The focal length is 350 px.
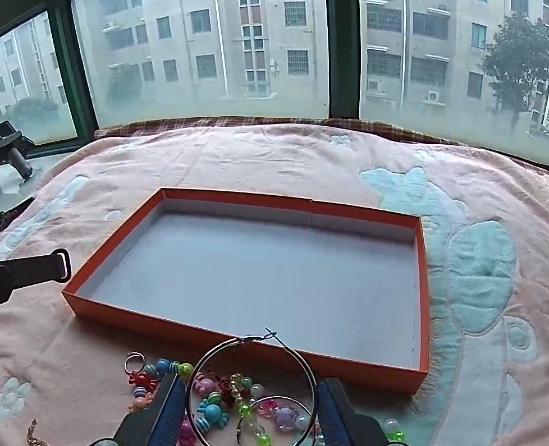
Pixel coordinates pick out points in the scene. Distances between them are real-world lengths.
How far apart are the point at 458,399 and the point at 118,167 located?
59.4 cm

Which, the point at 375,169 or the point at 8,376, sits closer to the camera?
the point at 8,376

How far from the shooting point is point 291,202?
0.372 m

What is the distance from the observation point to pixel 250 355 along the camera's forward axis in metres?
0.220

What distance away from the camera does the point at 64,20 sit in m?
0.593

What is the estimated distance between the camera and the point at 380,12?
0.523 meters

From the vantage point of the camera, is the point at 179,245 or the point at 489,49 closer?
the point at 179,245

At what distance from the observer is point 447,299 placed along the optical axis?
0.911ft

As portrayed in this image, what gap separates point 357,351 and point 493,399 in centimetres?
11.4

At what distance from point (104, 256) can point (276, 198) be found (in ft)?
0.624

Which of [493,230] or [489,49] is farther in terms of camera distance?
[489,49]

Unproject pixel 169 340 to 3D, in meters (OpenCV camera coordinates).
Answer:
(-0.079, 0.087, 0.240)

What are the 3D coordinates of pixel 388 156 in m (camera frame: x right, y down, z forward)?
(0.183, -0.112, 0.531)

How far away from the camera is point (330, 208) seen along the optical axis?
36.0 cm

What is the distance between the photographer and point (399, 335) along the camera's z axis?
0.245 metres

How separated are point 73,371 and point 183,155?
1.382ft

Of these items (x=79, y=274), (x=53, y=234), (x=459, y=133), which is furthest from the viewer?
(x=459, y=133)

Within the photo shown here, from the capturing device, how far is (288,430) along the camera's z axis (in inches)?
7.28

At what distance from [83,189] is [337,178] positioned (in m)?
0.395

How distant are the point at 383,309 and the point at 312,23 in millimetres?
539

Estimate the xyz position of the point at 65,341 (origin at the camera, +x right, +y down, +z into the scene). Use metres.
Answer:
(-0.181, 0.096, 0.246)

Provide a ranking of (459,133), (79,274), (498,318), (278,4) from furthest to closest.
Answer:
1. (459,133)
2. (278,4)
3. (79,274)
4. (498,318)

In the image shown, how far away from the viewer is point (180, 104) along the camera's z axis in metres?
0.716
